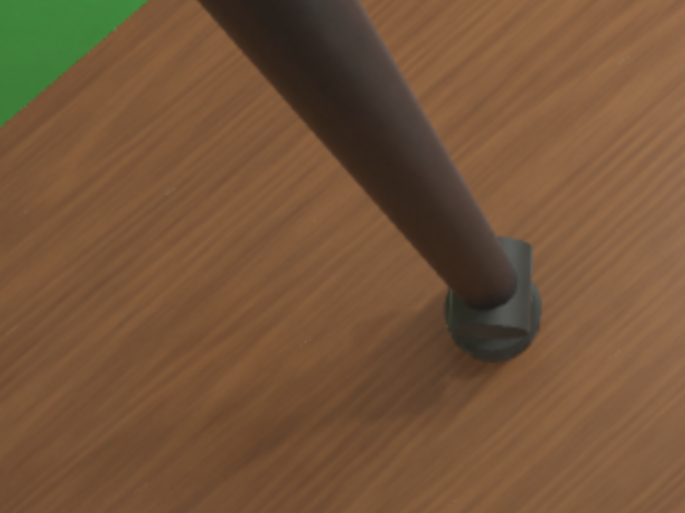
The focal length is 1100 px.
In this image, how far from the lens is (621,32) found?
2.827ft

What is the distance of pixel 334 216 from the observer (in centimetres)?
86.0

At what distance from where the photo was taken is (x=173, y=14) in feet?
3.03

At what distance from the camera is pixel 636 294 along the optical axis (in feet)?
2.65

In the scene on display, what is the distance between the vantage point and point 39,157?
35.86 inches
